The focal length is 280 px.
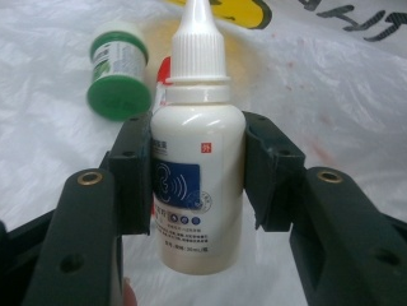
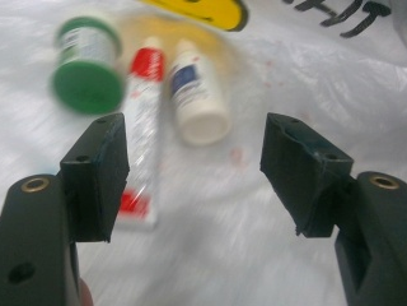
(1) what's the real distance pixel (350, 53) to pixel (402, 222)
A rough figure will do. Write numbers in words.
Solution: nine inches
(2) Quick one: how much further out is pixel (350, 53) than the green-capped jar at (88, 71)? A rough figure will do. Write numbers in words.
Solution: five inches
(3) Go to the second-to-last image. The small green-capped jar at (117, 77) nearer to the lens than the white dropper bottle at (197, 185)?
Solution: no
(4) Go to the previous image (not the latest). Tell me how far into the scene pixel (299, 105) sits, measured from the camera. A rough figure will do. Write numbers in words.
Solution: eight inches
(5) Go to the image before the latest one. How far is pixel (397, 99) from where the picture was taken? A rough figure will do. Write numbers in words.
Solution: nine inches
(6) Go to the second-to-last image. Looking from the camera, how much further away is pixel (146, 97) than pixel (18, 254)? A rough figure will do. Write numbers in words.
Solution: four inches
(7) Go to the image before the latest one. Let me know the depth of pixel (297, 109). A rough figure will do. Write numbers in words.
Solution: eight inches
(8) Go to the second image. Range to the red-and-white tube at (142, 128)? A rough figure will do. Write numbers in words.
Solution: six inches
